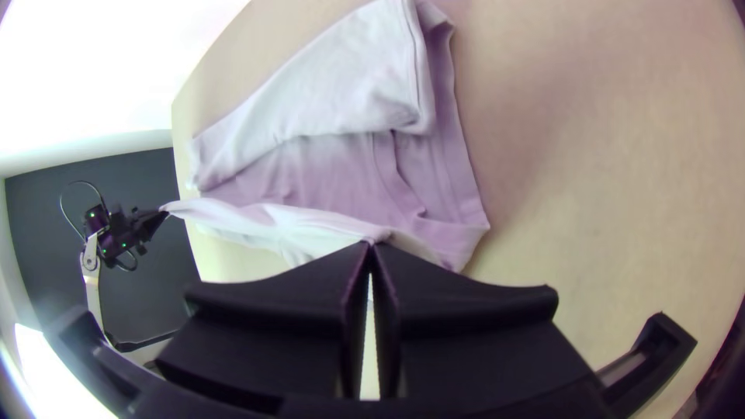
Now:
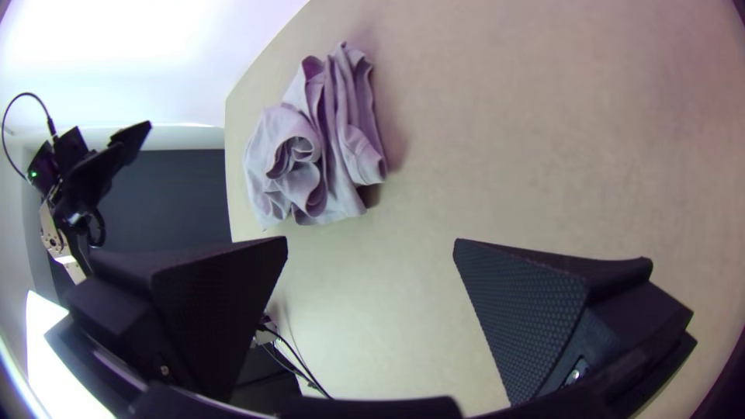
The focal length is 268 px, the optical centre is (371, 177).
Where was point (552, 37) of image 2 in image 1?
[467, 67]
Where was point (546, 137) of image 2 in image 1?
[453, 170]
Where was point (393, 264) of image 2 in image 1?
hidden
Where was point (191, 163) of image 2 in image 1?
[144, 165]
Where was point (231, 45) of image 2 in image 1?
[170, 55]
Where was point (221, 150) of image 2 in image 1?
[172, 149]
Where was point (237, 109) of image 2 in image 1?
[181, 115]
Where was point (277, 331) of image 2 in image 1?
hidden
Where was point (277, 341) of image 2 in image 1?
hidden
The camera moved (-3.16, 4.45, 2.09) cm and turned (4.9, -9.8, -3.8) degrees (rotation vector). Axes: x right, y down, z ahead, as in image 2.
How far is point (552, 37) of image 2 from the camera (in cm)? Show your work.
In image 1: (467, 67)
Lens distortion: too large to triangulate
Depth ≈ 14.3 cm
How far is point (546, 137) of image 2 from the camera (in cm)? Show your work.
In image 1: (453, 170)
Lens distortion: too large to triangulate
Depth ≈ 15.9 cm
